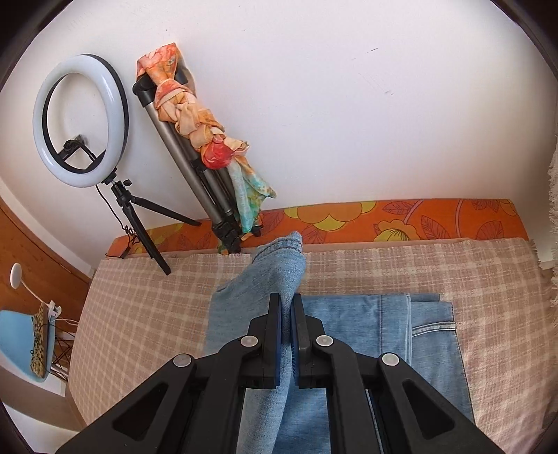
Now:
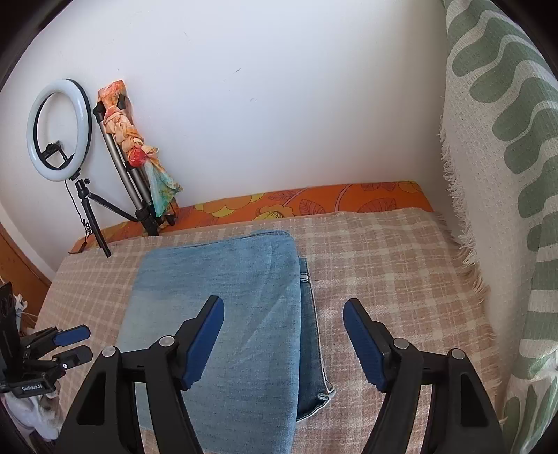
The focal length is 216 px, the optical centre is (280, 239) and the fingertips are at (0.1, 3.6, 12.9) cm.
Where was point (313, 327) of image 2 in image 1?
[461, 376]
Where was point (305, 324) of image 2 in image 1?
[454, 375]
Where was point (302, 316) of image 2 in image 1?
[451, 367]
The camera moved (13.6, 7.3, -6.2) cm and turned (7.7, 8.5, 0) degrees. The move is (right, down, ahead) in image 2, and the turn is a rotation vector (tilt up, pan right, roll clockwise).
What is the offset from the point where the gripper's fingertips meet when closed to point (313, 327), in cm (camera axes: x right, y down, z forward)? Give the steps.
Same point in image 1: (461, 376)
Lens distortion: too large to triangulate
Estimated depth ≈ 19.3 cm
Right of the camera ≈ 3.1 cm
Down from the camera ≈ 8.4 cm
Offset = (right, down, depth) - fingertips = (3.1, 8.4, 19.3) - (0.1, 3.6, 12.9) = (3.0, 4.8, 6.4) cm
Is that point where the fingertips would close? no
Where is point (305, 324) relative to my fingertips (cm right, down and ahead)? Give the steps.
Same point in image 1: (454, 375)
Lens distortion: too large to triangulate
Estimated depth ≈ 19.8 cm
Right of the camera ≈ 2.4 cm
Down from the camera ≈ 8.3 cm
Offset = (right, down, depth) - fingertips = (2.4, 8.3, 19.8) - (0.1, 3.6, 12.9) = (2.3, 4.7, 6.9) cm
Is that point where the fingertips would close? no
